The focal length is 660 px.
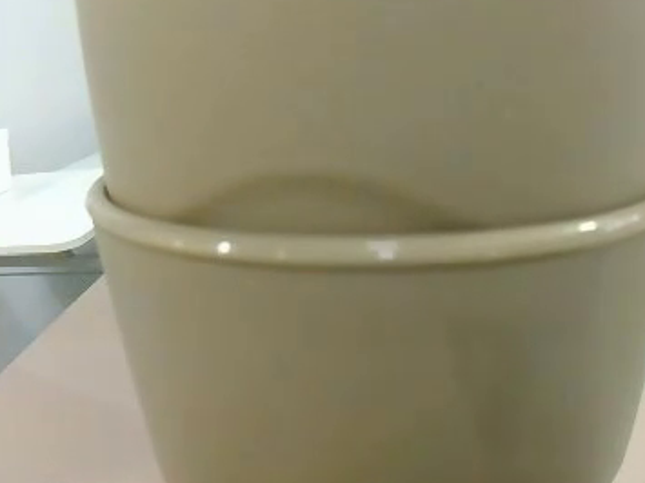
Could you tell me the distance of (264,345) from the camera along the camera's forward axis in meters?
0.06

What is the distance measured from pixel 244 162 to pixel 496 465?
0.04m

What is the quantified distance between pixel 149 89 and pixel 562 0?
39 mm

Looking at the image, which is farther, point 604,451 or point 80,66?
point 80,66

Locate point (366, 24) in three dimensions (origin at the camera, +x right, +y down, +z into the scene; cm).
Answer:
(0.4, -1.8, 5.3)

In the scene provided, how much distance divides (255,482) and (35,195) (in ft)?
4.86

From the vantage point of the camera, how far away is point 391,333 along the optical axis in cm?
6.1

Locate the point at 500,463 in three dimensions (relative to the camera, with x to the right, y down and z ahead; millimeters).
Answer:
(20, 25, 69)

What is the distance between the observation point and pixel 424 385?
0.06 meters

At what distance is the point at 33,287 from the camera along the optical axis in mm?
2008

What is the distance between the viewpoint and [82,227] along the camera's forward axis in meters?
1.12

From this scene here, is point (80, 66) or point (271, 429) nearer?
point (271, 429)

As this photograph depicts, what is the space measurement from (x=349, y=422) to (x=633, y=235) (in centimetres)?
3.5

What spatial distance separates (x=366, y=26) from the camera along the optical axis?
0.05 meters

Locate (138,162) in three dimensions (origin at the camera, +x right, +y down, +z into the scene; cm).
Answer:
(-1.9, -0.8, 6.6)

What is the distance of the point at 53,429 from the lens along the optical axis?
1.629 feet

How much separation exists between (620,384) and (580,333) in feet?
0.05

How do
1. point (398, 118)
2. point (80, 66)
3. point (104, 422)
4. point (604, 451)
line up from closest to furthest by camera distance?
point (398, 118)
point (604, 451)
point (104, 422)
point (80, 66)

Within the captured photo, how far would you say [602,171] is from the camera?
0.197 ft

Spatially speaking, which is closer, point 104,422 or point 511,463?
point 511,463

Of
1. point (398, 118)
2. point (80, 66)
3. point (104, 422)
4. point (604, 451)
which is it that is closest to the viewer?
point (398, 118)

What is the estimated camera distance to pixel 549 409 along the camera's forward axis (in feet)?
0.22

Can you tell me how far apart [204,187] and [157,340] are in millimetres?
20
